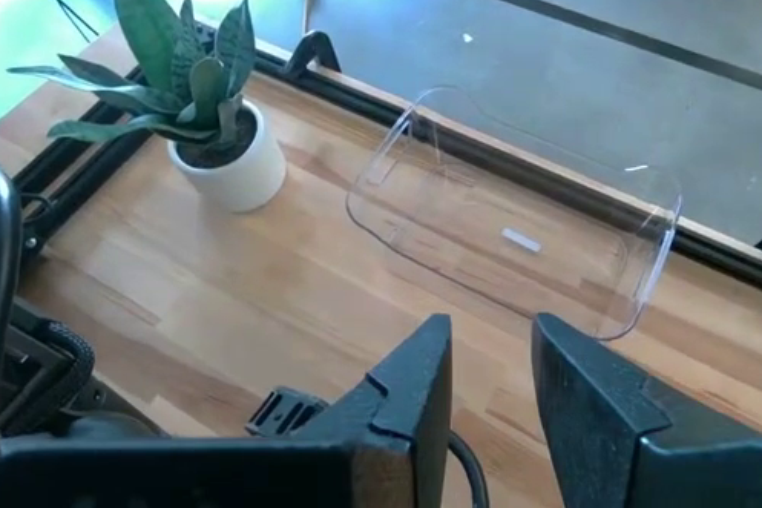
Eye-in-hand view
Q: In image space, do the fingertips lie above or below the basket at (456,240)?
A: below
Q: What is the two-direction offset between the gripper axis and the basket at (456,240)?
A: left 0.5 centimetres, down 11.8 centimetres
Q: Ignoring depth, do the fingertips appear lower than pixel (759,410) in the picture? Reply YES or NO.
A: NO
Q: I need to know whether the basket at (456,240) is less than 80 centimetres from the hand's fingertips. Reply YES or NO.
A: YES
